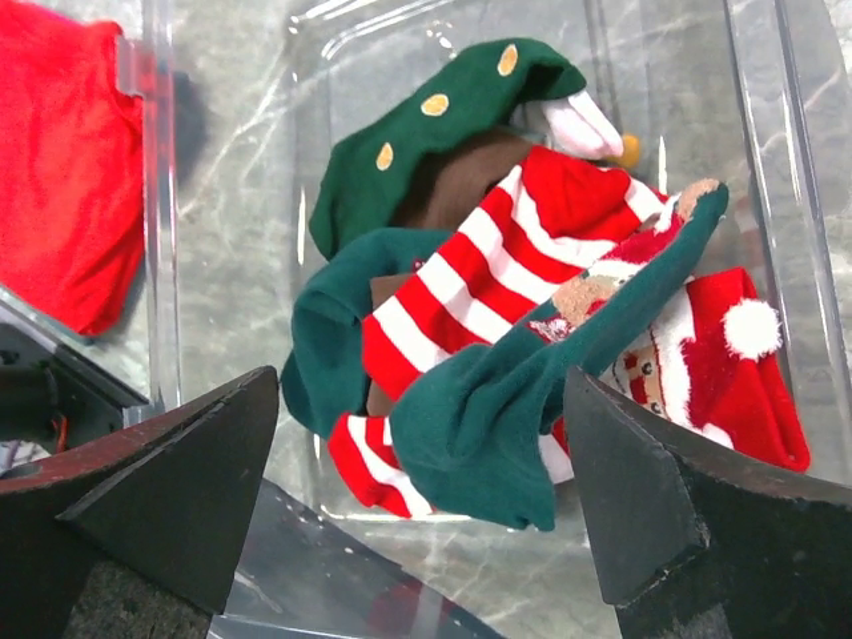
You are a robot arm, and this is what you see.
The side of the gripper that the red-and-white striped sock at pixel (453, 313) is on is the right.
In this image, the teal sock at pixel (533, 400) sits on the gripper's right.
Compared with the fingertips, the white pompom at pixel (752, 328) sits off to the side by 11.3 centimeters to the right.
